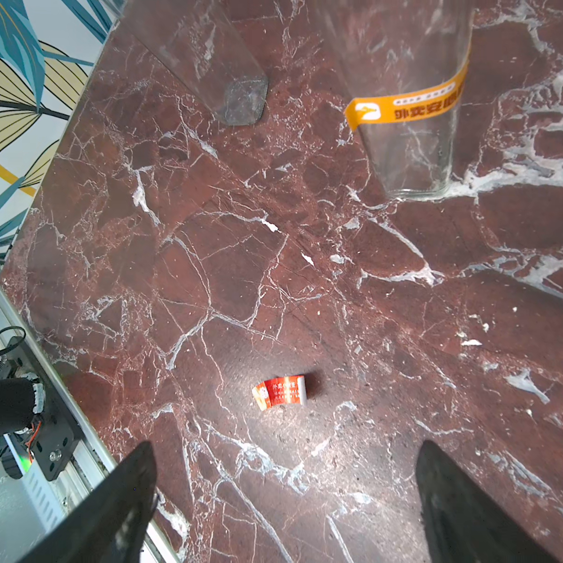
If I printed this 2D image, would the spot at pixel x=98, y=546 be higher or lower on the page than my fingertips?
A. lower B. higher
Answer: A. lower
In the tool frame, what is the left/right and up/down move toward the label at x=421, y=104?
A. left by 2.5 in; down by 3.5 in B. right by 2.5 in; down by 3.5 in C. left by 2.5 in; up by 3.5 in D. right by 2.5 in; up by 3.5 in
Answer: D. right by 2.5 in; up by 3.5 in
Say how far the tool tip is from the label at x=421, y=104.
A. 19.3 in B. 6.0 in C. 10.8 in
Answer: B. 6.0 in
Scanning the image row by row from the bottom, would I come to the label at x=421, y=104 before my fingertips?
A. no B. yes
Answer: A. no
